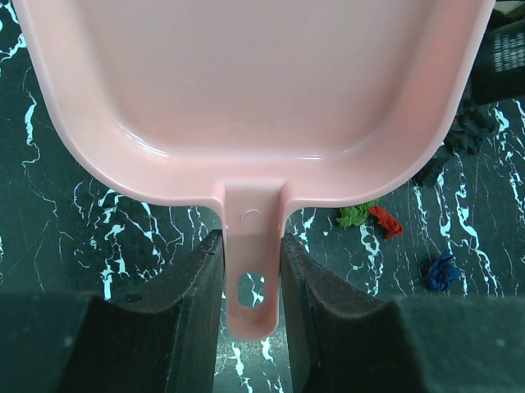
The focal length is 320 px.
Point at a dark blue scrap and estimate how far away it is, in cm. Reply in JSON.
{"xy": [441, 273], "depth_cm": 41.9}
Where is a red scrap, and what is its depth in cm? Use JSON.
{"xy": [387, 221], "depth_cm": 42.0}
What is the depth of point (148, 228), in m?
0.35
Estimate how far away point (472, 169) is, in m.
0.50
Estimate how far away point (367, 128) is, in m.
0.13
